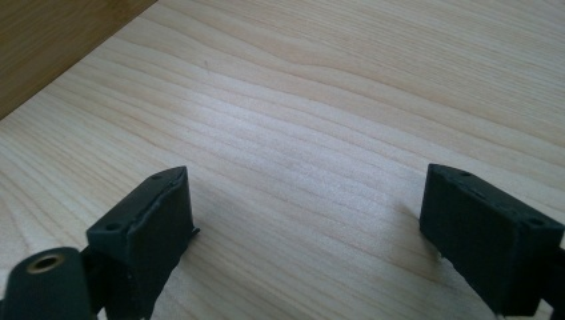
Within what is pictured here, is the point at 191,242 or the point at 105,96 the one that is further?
the point at 105,96

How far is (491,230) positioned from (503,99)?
0.310 feet

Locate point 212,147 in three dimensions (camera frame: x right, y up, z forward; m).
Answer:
(-0.028, 0.005, 0.116)

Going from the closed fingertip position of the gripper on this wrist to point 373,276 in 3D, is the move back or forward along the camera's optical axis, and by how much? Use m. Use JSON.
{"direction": "back", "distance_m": 0.020}

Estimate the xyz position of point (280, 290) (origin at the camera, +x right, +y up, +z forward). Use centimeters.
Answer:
(0.0, -4.1, 9.1)

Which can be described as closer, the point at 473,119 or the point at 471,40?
the point at 473,119

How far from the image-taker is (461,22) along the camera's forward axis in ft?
0.504

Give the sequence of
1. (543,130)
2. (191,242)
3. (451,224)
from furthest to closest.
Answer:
(543,130) > (191,242) > (451,224)

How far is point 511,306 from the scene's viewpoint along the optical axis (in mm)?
60

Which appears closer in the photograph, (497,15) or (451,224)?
(451,224)

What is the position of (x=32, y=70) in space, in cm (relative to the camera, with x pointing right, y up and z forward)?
(-10.8, 3.9, 12.4)

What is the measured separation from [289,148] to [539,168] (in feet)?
0.316

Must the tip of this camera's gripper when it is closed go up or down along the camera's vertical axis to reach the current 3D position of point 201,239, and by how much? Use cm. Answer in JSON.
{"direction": "down", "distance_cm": 2.1}

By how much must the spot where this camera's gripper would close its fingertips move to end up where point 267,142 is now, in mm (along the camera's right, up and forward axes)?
(-15, 14, 5)

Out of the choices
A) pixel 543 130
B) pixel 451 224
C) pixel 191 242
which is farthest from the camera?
pixel 543 130

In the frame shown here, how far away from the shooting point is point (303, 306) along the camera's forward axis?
8.9cm

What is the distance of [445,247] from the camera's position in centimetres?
7.7

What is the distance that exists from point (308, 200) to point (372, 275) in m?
0.032

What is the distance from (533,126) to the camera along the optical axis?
12.0 cm

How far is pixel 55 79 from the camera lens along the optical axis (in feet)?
0.439

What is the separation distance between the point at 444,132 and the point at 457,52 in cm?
5.2

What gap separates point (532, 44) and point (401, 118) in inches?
3.43

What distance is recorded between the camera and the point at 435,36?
0.486 ft

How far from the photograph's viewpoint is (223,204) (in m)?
0.105

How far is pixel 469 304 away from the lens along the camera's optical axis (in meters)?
0.089

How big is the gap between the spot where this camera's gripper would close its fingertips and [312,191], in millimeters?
8
